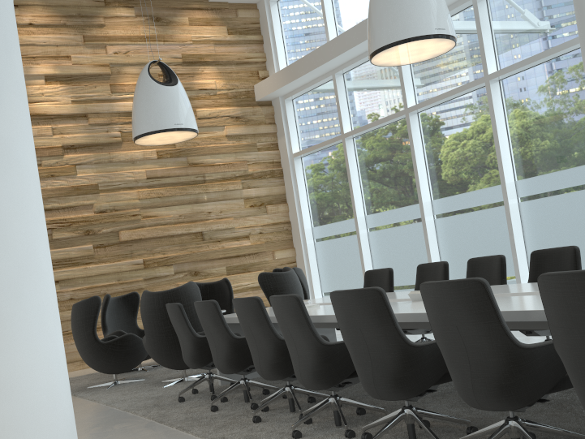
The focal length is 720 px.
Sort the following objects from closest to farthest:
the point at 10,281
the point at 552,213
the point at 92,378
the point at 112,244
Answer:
the point at 10,281, the point at 552,213, the point at 92,378, the point at 112,244

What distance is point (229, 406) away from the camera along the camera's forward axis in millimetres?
6212

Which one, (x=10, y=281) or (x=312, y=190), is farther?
(x=312, y=190)

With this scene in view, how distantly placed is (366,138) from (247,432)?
7.54 metres

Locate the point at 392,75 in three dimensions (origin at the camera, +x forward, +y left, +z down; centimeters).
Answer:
(1126, -153, -220)

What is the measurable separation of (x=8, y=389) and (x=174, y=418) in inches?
136

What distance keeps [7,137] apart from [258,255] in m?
10.3

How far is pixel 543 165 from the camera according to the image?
9.03 metres

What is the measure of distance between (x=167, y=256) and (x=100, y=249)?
3.79ft

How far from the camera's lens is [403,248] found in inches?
448

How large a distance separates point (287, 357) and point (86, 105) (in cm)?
811

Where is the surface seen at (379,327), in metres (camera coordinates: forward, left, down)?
(3.96, -0.48, 0.60)

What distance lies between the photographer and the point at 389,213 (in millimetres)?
11576

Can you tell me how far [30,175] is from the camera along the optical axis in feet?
9.90

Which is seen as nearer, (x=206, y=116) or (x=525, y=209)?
(x=525, y=209)

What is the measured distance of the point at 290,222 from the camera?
44.4ft

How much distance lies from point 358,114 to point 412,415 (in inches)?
331

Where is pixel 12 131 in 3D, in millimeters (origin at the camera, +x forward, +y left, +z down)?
(2953, 1155, -361)

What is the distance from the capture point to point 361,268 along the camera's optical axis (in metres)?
12.3

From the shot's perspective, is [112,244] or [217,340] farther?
[112,244]

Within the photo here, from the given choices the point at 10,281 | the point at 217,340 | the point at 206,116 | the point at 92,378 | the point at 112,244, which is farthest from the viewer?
the point at 206,116

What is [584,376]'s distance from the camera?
2891 millimetres

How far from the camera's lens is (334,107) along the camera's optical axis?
12522 mm
